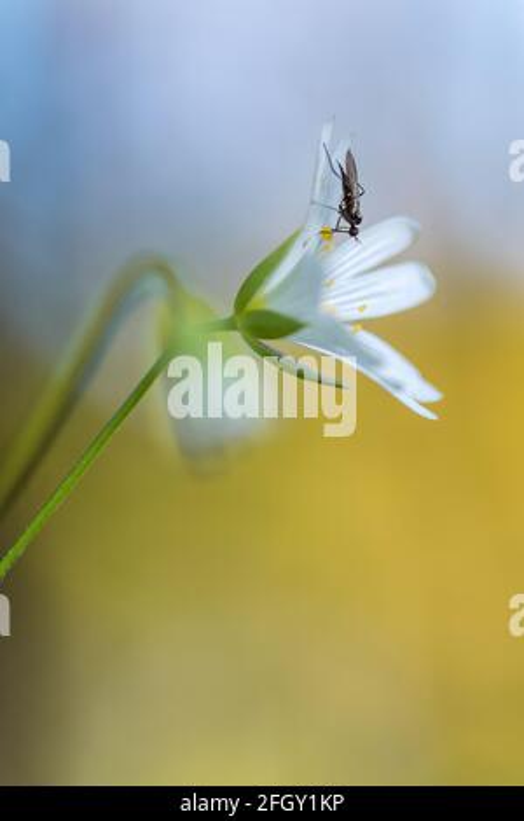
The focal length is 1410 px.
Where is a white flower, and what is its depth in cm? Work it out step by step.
Position in the image: (341, 289)
Endpoints: (324, 128), (428, 418)
Size in the image = sqrt((428 - 324)^2 + (418 - 128)^2) = 308 px
True size: about 2.3 cm
Depth = focal length * true size / size in the image = 1410 * 2.3 / 308 = 10.5 cm
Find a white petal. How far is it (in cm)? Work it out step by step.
Position in the image: (371, 362)
Endpoints: (311, 325), (435, 399)
Size in the image = sqrt((435 - 311)^2 + (399 - 325)^2) = 144 px
True size: about 1.1 cm
Depth = focal length * true size / size in the image = 1410 * 1.1 / 144 = 10.8 cm
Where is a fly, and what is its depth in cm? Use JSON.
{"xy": [348, 194], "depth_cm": 11.1}
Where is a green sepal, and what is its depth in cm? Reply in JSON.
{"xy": [261, 275], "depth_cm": 9.8}
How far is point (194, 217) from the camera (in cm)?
12.2
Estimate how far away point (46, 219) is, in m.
0.12
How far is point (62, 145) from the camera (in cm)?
12.1
